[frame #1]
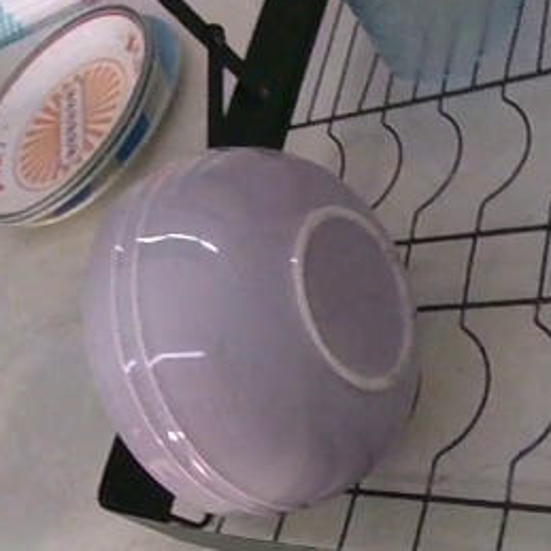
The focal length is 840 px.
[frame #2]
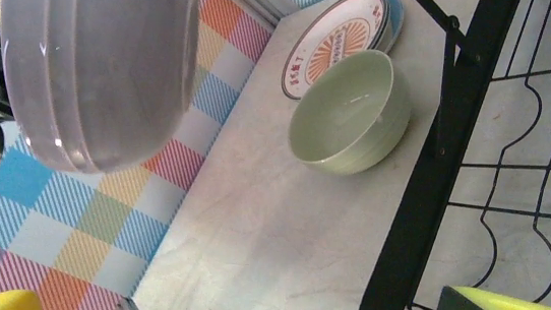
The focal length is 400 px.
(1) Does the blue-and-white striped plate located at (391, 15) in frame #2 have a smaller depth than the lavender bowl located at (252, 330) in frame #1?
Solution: Nope.
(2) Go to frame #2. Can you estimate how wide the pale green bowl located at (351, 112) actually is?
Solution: 14.3 cm.
